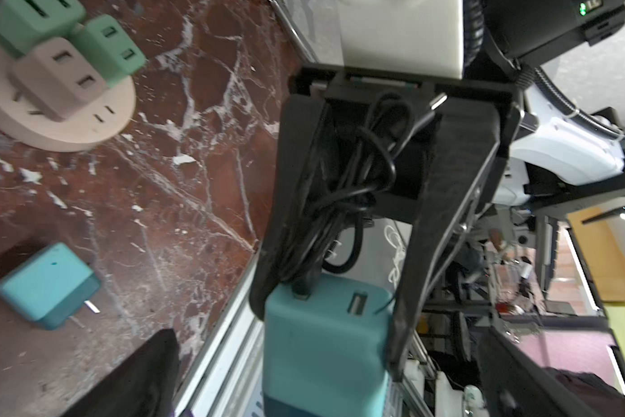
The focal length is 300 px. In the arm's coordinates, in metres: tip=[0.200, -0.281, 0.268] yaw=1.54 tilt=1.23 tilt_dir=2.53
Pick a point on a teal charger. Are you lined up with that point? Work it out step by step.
Teal charger: at (325, 333)
Spot straight below the gripper: (328, 348)
Error right in the image: about -0.006 m
Error up in the image: about 0.004 m
Image right, in the arm's axes = (cos(yaw), sin(yaw)) = (cos(1.54), sin(1.54)) = (0.031, 1.000)
Image up, in the arm's axes = (-sin(yaw), cos(yaw)) = (-1.000, 0.031)
Move = error right * image right + error up * image up = -0.006 * (0.031, 1.000) + 0.004 * (-1.000, 0.031) = (-0.004, -0.006) m
Target = tip + move = (0.200, -0.281) + (-0.004, -0.006) = (0.196, -0.287) m
Length of the move = sqrt((-0.004)^2 + (-0.006)^2) = 0.007 m
Lined up (within 0.02 m)? 0.007 < 0.02, so yes
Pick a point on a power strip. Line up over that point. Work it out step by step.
Power strip: at (103, 117)
Spot straight below the gripper: (328, 348)
Error right in the image: about -0.011 m
Error up in the image: about 0.160 m
Image right, in the arm's axes = (cos(yaw), sin(yaw)) = (cos(1.54), sin(1.54)) = (0.031, 1.000)
Image up, in the arm's axes = (-sin(yaw), cos(yaw)) = (-1.000, 0.031)
Move = error right * image right + error up * image up = -0.011 * (0.031, 1.000) + 0.160 * (-1.000, 0.031) = (-0.160, -0.006) m
Target = tip + move = (0.200, -0.281) + (-0.160, -0.006) = (0.040, -0.287) m
Length of the move = sqrt((-0.160)^2 + (-0.006)^2) = 0.160 m
Lined up before moving (within 0.02 m)? 0.160 >= 0.02, so no
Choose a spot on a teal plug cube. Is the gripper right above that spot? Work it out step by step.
Teal plug cube: at (37, 12)
Spot straight below the gripper: (328, 348)
Error right in the image: about -0.076 m
Error up in the image: about 0.181 m
Image right, in the arm's axes = (cos(yaw), sin(yaw)) = (cos(1.54), sin(1.54)) = (0.031, 1.000)
Image up, in the arm's axes = (-sin(yaw), cos(yaw)) = (-1.000, 0.031)
Move = error right * image right + error up * image up = -0.076 * (0.031, 1.000) + 0.181 * (-1.000, 0.031) = (-0.183, -0.070) m
Target = tip + move = (0.200, -0.281) + (-0.183, -0.070) = (0.017, -0.351) m
Length of the move = sqrt((-0.183)^2 + (-0.070)^2) = 0.196 m
Lined up (within 0.02 m)? 0.196 >= 0.02, so no
